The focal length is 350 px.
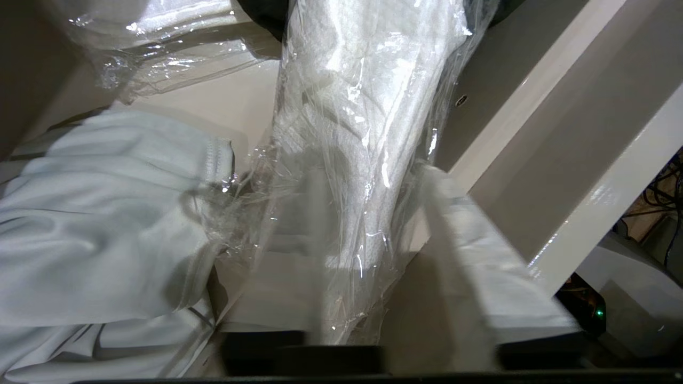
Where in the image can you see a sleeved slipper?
[363,106]

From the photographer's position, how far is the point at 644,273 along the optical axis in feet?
1.969

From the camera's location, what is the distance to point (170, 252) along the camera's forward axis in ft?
0.886

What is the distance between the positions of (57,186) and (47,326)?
8.7 cm

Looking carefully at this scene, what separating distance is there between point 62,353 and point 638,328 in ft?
2.816

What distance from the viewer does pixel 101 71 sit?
0.846 ft

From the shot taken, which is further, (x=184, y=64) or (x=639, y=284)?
(x=639, y=284)

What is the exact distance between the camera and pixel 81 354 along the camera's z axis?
0.234 metres

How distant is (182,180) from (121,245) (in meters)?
0.062

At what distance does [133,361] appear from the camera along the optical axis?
256mm

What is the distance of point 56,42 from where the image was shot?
0.255 m

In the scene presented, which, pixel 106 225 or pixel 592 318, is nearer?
pixel 106 225

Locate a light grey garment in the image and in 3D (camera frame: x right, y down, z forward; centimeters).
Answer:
[106,213], at (-16.2, 1.2, 23.8)

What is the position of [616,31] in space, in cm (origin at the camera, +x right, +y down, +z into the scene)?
(11.6, -6.9, 14.5)

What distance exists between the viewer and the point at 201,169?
263 millimetres

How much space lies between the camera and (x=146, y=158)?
0.832 ft

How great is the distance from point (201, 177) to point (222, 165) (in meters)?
0.019

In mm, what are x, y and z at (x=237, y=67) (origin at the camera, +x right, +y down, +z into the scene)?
(-84, -105, 281)

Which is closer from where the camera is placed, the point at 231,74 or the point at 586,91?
the point at 586,91
